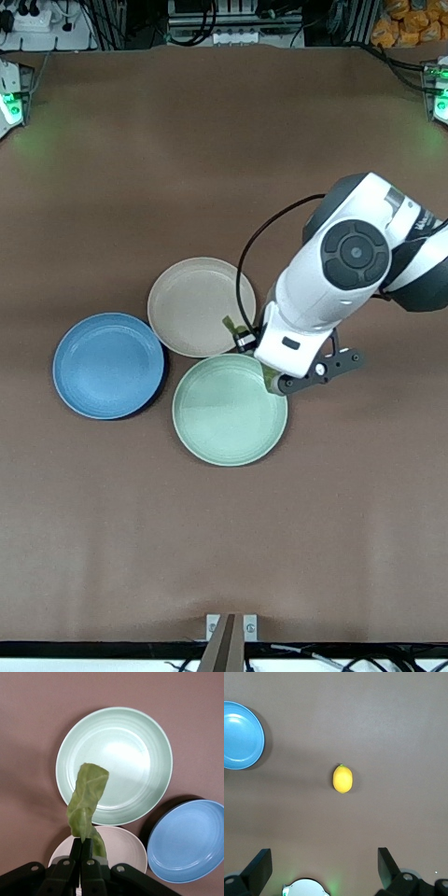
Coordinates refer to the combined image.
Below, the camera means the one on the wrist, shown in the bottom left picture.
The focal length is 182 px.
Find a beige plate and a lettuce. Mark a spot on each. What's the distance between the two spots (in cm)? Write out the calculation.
Beige plate: at (130, 846), depth ≈ 36.6 cm
Lettuce: at (86, 800), depth ≈ 14.1 cm
Gap in the image plane ≈ 13.7 cm
Depth gap = 36.6 − 14.1 = 22.5 cm
Total distance = √(gap in the image plane² + depth gap²) = √(13.7² + 22.5²) = 26.3 cm
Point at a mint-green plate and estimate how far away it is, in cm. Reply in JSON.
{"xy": [116, 761], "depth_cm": 31.5}
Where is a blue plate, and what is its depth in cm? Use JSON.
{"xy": [190, 842], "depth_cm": 39.1}
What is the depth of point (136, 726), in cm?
29.3
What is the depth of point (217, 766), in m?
0.36
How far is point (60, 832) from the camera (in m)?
0.34
